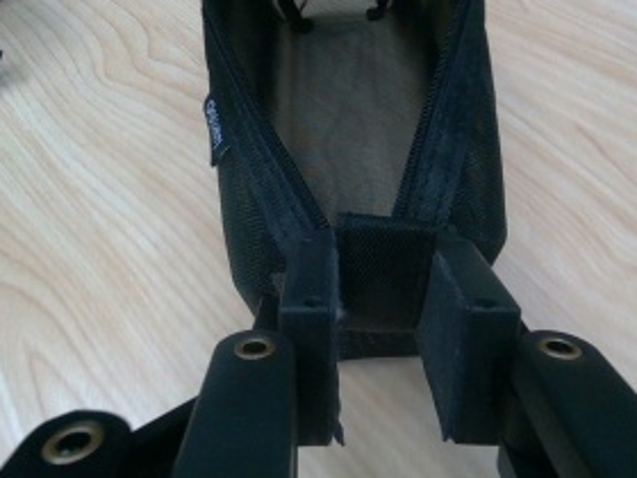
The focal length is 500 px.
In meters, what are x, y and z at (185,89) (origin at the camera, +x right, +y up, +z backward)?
(-0.067, 0.075, -0.252)

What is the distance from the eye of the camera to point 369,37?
0.248 m

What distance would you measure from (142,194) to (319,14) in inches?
5.20

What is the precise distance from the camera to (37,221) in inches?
8.35

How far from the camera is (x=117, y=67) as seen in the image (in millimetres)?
269

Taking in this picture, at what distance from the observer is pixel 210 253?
194 millimetres

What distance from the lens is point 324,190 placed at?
200mm

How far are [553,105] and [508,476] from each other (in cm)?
19.2

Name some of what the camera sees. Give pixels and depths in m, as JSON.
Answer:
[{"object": "pouch", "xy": [349, 124], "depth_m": 0.218}]

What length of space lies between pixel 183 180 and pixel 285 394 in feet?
0.555

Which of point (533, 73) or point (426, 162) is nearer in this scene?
point (426, 162)

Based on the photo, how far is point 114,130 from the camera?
239 mm

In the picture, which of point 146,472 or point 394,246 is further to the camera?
point 394,246

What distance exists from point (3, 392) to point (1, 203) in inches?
3.56

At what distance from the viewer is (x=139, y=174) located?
8.72 inches

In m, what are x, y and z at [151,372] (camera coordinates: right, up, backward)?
(-0.057, -0.046, -0.169)

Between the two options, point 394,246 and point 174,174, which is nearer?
point 394,246

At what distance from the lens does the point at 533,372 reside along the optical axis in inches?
2.65
